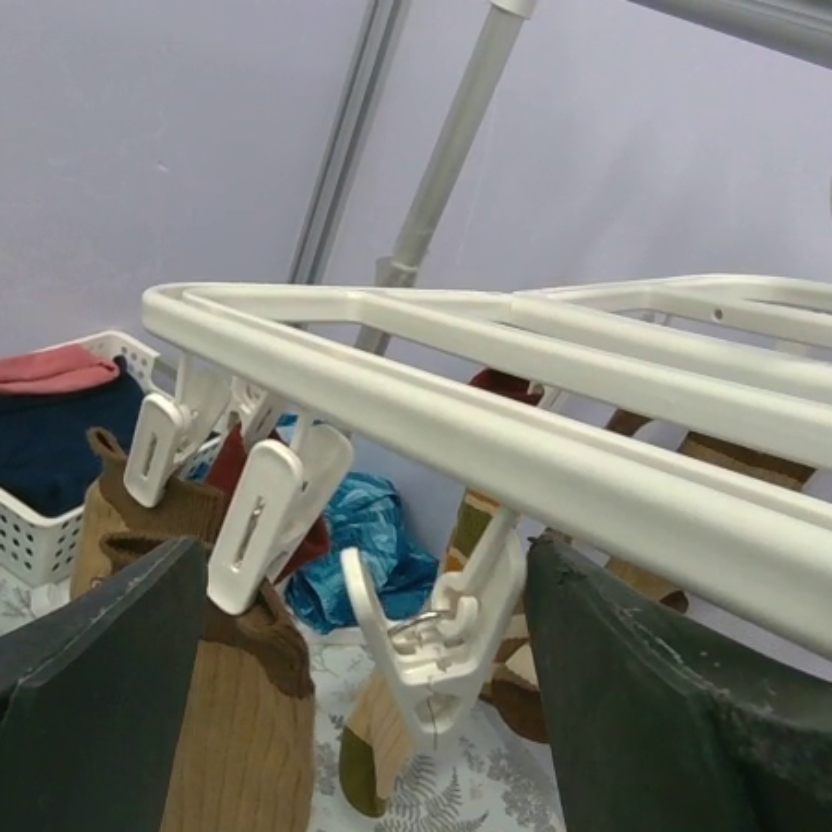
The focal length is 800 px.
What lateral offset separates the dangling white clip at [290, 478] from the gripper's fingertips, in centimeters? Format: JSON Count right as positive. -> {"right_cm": -1.7}
